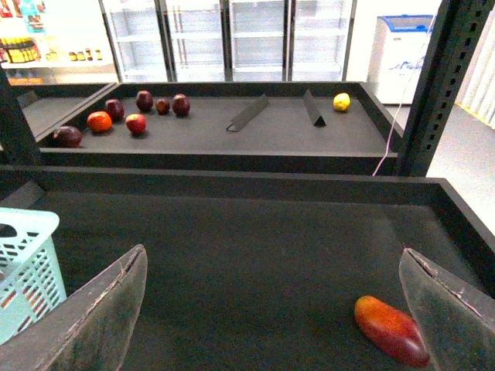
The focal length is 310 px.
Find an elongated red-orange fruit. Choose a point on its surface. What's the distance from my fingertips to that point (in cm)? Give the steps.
Where the fingertips would meet: pixel (271, 258), depth ≈ 10.0 cm
Elongated red-orange fruit: pixel (390, 330), depth ≈ 46.5 cm
Ahead = object depth − fingertip depth = 46.5 − 10.0 = 36.5 cm
Right of the fingertips ≈ 21.0 cm
Down from the fingertips ≈ 19.3 cm
Distance = √(ahead² + right² + down²) = √(36.5² + 21.0² + 19.3²) = 46.3 cm
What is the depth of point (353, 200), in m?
0.794
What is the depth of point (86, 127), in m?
1.177
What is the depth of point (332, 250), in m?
0.665
